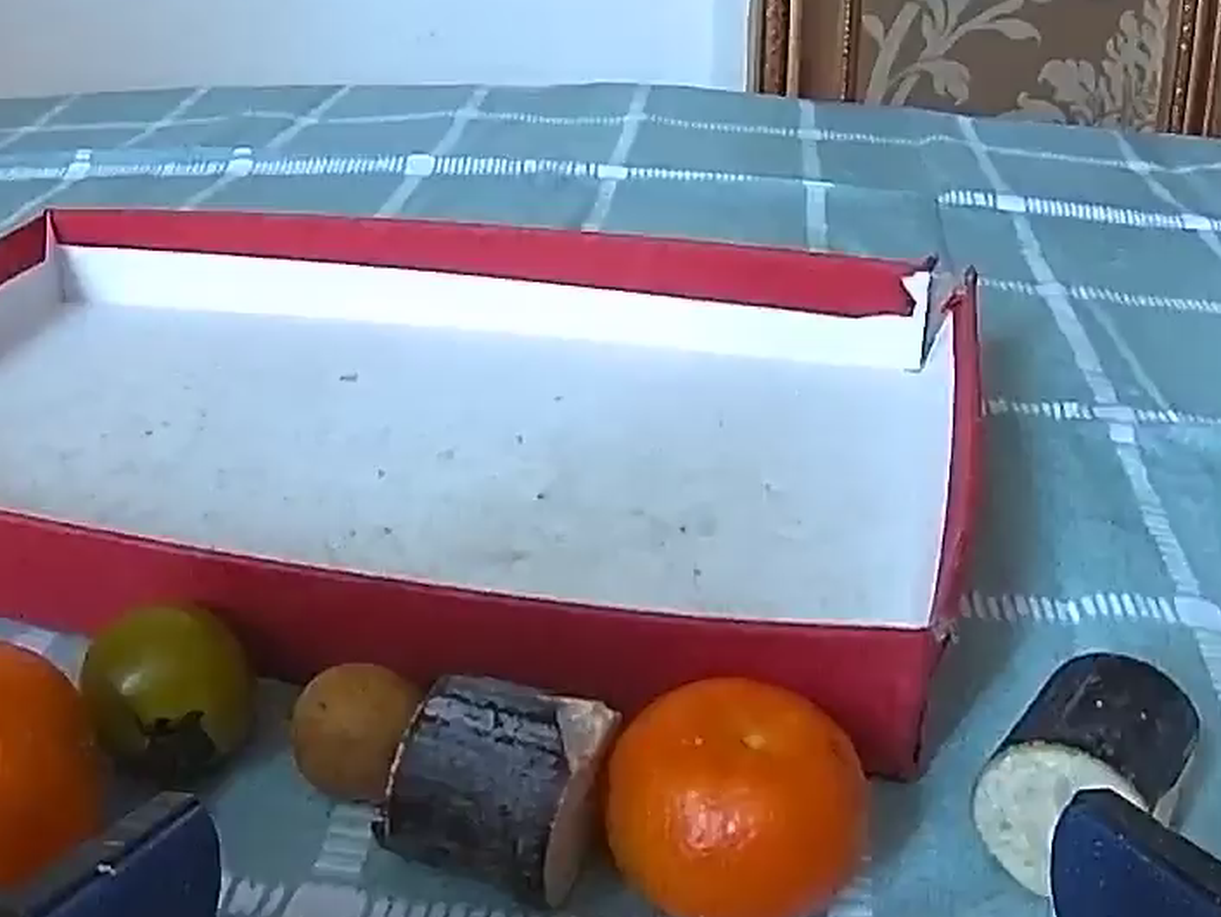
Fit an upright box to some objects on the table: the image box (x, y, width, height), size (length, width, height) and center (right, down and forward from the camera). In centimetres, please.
1. dark cut vegetable piece: [375, 677, 244, 231]; [3.5, 2.3, 3.3]; [-1.9, 6.0, 21.1] cm

